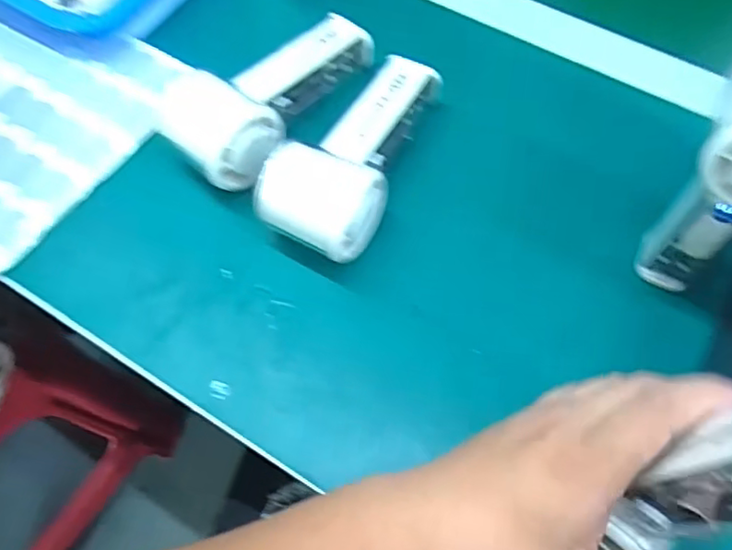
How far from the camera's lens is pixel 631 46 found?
456 mm

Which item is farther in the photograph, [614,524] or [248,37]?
[248,37]

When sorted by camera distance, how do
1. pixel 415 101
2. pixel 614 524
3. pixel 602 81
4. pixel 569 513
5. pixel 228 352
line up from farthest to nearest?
pixel 602 81, pixel 415 101, pixel 228 352, pixel 614 524, pixel 569 513

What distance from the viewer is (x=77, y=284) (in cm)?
37.3

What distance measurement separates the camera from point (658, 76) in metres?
0.44

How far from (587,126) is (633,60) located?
2.32 inches

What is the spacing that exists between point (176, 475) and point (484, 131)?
0.75 meters

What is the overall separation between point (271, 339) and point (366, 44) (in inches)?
8.61

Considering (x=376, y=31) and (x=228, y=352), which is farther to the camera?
(x=376, y=31)

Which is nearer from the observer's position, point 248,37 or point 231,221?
point 231,221

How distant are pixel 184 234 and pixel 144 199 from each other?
0.114 feet

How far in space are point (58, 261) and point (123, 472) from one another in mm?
620

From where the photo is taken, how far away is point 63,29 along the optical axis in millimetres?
430

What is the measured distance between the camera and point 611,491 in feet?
0.75

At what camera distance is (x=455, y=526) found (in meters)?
0.24

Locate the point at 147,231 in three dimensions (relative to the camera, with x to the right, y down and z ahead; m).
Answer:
(-0.139, -0.028, 0.388)

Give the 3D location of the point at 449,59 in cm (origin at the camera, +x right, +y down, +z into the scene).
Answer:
(6.7, -17.2, 48.7)

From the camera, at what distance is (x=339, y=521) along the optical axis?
263mm

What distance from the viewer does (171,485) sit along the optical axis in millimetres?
953

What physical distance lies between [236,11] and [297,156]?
0.21 meters

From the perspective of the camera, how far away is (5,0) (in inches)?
16.47

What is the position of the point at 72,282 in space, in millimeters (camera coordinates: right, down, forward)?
(-179, 5, 373)

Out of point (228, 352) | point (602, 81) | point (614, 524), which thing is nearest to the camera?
point (614, 524)
